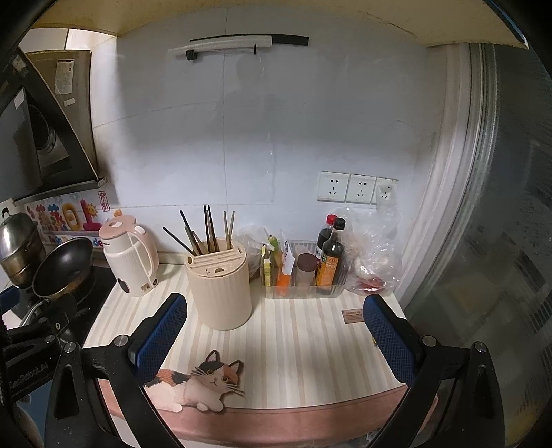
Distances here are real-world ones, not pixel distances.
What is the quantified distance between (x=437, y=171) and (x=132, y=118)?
823 mm

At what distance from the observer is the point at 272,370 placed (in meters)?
0.399

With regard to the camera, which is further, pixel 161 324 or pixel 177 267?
pixel 177 267

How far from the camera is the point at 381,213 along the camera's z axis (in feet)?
1.879

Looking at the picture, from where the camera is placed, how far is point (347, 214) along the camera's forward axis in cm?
57.3

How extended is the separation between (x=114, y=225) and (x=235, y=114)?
0.421 meters

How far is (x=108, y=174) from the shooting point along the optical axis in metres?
0.464

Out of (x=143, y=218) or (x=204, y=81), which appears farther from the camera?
(x=143, y=218)

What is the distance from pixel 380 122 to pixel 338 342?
55.8cm

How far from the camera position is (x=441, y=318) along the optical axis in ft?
1.576

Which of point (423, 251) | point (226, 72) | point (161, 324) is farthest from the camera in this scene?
point (423, 251)

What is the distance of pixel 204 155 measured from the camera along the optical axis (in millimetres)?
473

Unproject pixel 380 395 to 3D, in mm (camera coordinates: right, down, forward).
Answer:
(232, 360, 332)

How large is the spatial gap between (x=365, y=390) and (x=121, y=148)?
0.865 meters

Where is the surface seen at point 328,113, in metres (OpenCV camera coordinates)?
(0.120, -0.284, 0.421)

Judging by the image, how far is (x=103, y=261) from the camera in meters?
0.613

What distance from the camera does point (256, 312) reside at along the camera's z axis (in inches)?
21.12

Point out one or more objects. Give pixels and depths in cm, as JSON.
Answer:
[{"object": "small card", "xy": [351, 315], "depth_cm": 53.2}, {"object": "plastic bag", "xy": [374, 257], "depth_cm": 53.9}, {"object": "cream utensil holder", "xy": [222, 291], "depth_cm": 39.0}, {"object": "pink-and-white kettle", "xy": [129, 257], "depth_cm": 45.0}, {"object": "striped counter mat", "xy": [310, 338], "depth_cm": 47.6}]
